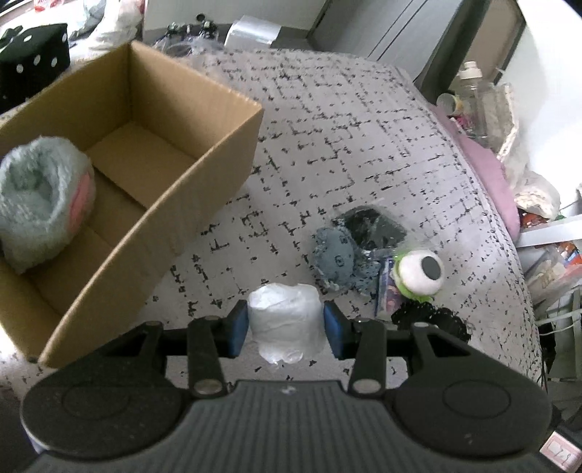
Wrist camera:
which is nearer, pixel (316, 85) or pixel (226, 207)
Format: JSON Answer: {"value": "pixel (226, 207)"}
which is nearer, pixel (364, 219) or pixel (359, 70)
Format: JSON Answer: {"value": "pixel (364, 219)"}
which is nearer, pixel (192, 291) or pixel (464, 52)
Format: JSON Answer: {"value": "pixel (192, 291)"}
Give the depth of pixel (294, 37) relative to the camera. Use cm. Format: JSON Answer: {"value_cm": 117.9}
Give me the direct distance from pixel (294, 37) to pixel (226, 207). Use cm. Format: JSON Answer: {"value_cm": 145.5}
